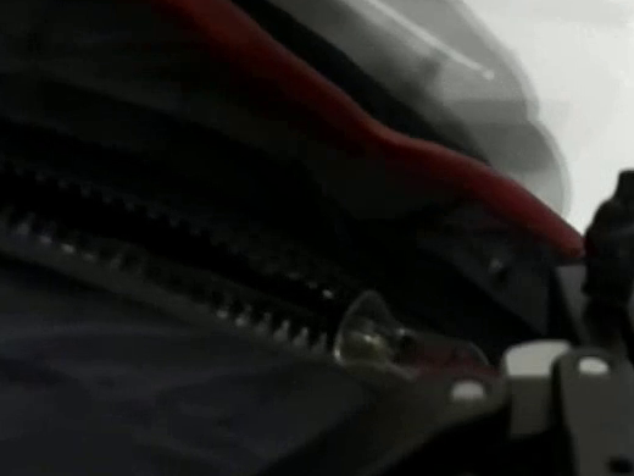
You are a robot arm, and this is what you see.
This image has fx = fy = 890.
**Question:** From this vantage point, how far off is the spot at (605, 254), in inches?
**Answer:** about 5.9in

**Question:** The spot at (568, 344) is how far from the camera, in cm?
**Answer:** about 13.7cm

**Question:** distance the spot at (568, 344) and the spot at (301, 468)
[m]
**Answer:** about 0.053m

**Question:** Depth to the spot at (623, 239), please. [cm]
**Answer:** about 14.8cm

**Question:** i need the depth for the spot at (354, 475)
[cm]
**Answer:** about 10.3cm

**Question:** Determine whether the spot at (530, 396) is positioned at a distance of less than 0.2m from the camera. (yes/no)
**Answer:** yes

